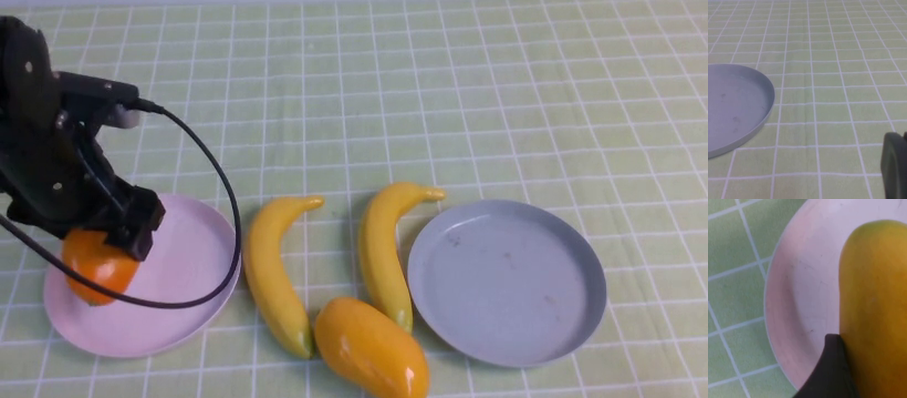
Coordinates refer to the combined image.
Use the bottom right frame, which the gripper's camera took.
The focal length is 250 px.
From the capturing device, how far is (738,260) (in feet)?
0.631

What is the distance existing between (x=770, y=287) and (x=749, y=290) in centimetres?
2.9

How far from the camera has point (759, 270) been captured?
0.630 ft

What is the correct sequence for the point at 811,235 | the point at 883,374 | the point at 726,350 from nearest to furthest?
the point at 883,374 → the point at 811,235 → the point at 726,350

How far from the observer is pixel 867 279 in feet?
0.315

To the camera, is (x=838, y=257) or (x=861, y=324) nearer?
(x=861, y=324)

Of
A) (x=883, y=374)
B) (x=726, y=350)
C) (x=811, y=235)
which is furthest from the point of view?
(x=726, y=350)

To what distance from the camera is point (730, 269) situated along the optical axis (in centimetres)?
19.4

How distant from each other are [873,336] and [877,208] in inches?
4.56

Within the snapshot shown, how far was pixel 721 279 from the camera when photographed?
0.196 m

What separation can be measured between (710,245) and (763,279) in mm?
47

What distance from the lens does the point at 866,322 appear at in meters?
0.093

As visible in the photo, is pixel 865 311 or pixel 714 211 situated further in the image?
pixel 714 211

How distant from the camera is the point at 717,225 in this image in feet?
0.622

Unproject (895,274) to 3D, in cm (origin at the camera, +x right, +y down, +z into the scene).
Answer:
(3.2, -0.9, 9.0)

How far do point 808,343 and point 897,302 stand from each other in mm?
116

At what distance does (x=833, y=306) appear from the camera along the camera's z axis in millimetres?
189

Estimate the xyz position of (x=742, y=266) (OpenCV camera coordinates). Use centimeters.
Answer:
(-5.0, -2.4, 19.3)

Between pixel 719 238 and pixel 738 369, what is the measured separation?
0.104 meters

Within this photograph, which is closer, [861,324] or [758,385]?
[861,324]

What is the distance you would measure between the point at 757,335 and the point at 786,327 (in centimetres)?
2.9

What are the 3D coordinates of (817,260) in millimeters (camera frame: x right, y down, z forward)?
(7, -28, 183)

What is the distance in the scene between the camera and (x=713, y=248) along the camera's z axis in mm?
192
